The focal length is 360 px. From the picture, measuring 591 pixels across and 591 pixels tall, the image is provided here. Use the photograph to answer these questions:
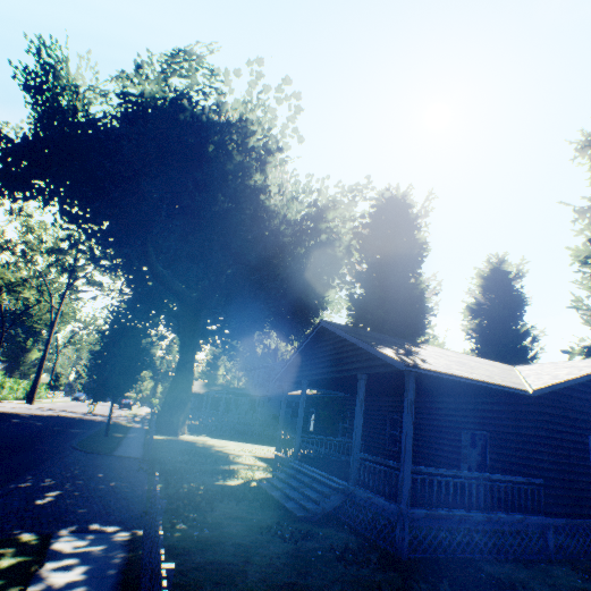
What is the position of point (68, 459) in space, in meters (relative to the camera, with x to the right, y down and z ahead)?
(-8.91, 6.49, 14.19)

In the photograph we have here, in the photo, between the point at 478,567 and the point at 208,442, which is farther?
the point at 208,442

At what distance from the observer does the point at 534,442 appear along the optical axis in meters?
10.9

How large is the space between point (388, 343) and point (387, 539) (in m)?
5.94

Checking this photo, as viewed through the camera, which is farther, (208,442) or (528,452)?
(208,442)

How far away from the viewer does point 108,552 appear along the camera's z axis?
6.36m

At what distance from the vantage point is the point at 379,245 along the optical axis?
24478 millimetres

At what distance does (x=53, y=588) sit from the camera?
5.02 meters

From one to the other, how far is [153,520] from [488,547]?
8.68m

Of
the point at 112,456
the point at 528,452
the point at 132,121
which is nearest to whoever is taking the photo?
the point at 528,452

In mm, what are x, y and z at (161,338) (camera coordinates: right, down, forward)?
(-15646, 5139, 42686)

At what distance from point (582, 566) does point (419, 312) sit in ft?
49.0

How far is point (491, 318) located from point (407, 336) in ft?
30.8

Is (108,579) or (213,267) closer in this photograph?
(108,579)

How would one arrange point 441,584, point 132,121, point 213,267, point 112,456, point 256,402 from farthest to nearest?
point 256,402
point 132,121
point 213,267
point 112,456
point 441,584

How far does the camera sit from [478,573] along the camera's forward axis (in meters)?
7.93

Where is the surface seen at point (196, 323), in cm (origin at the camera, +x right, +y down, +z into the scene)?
(-892, 264, 3302)

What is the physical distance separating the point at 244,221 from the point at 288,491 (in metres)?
22.4

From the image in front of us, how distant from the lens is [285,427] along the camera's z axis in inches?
1619

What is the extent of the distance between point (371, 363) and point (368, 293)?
14.8 meters

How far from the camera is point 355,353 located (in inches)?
494

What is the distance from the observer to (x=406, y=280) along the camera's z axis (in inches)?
923

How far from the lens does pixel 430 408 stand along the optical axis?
1539cm
